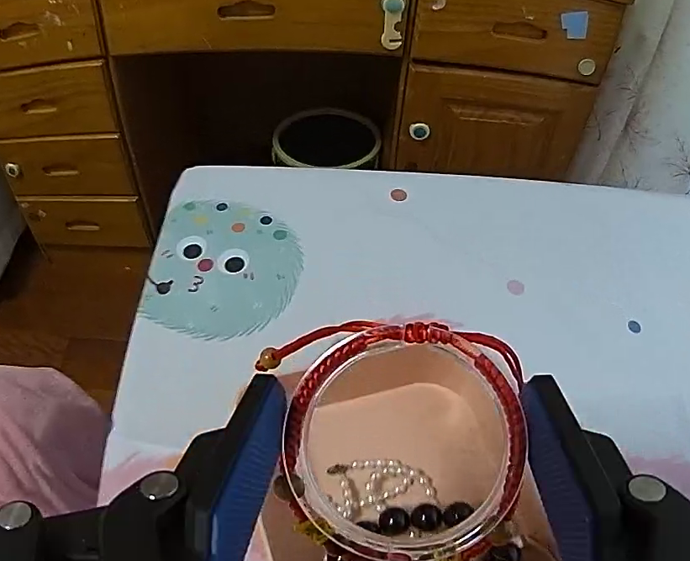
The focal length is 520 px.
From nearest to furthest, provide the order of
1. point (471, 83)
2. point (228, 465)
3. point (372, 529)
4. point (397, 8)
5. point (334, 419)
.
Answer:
1. point (228, 465)
2. point (372, 529)
3. point (334, 419)
4. point (397, 8)
5. point (471, 83)

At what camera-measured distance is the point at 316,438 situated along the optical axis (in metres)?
0.27

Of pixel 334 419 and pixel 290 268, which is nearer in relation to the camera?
pixel 334 419

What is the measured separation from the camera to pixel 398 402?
0.28 metres

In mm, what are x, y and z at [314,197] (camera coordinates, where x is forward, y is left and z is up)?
(389, 23, 63)

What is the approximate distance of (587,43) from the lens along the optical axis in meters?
0.70

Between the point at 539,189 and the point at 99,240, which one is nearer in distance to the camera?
the point at 539,189

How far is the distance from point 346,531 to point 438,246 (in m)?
0.27

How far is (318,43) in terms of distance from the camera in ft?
2.41

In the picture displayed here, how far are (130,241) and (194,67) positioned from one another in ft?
1.35

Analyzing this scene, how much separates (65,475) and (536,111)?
0.86m

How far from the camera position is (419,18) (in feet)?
2.27

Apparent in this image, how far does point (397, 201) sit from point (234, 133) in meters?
0.96

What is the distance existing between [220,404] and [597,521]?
244mm

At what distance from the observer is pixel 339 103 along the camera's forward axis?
114.3 centimetres

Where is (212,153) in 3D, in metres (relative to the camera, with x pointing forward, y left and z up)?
(1.269, 0.344, 0.320)

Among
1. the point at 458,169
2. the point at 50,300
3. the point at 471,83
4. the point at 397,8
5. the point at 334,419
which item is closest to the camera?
the point at 334,419

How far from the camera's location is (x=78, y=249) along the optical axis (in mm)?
1121

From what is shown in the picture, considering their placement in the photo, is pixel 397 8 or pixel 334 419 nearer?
pixel 334 419

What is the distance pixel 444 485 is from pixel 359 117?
1022 mm

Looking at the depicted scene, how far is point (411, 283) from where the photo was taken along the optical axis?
0.34 m

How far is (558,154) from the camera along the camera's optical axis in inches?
34.63

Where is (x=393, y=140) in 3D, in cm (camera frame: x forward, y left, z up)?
(88.1, -8.3, 24.5)
